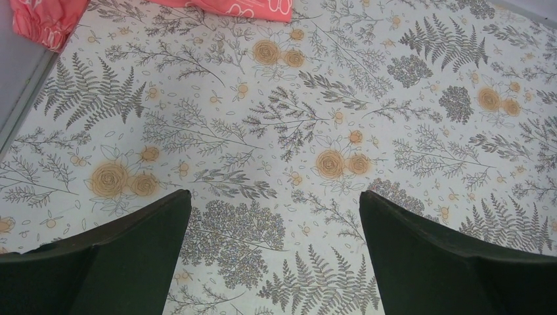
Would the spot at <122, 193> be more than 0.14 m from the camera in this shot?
Yes.
